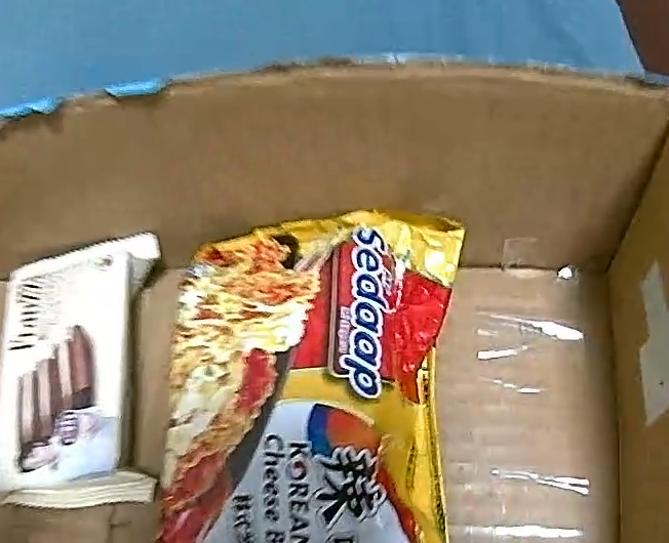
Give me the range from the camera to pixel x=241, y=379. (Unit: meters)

Roughly 0.207 m from the viewpoint.

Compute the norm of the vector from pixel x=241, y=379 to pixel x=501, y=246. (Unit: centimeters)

I get 11.0 cm.

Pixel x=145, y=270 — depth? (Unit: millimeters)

Its depth is about 254 mm.

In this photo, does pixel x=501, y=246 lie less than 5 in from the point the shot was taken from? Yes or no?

No.

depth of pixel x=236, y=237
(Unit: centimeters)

Close to 25.2 cm.

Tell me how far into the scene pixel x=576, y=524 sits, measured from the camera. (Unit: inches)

I'd estimate 7.7 in.

